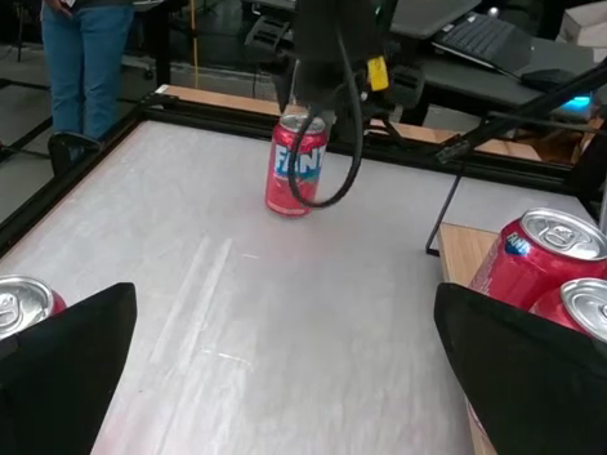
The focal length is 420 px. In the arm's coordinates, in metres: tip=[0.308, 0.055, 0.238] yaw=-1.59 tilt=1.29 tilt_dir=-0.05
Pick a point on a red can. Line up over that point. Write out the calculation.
Red can: pixel (294, 165)
Where the gripper would land: below the image
Gap right in the image ≈ 0.058 m
Gap up in the image ≈ 0.336 m
Image right, in the arm's axes = (cos(yaw), sin(yaw)) = (cos(-1.59), sin(-1.59)) = (-0.019, -1.000)
Image up, in the arm's axes = (-sin(yaw), cos(yaw)) = (1.000, -0.019)
Move = gap right * image right + gap up * image up = 0.058 * (-0.019, -1.000) + 0.336 * (1.000, -0.019) = (0.335, -0.064) m
New position = tip + move = (0.308, 0.055) + (0.335, -0.064) = (0.643, -0.009) m
Distance to move = sqrt(0.335^2 + (-0.064)^2) = 0.341 m
Lined up to begin with (within 0.02 m)? 0.341 >= 0.02, so no
